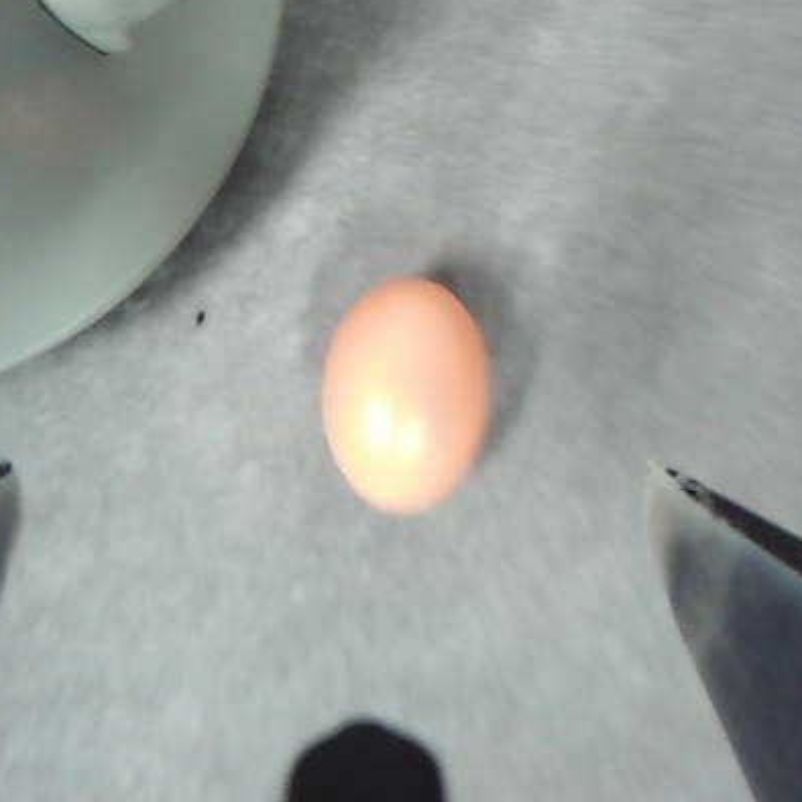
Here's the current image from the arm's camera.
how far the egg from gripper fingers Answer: The egg is located 3.6 in from the end effector's fingertips.
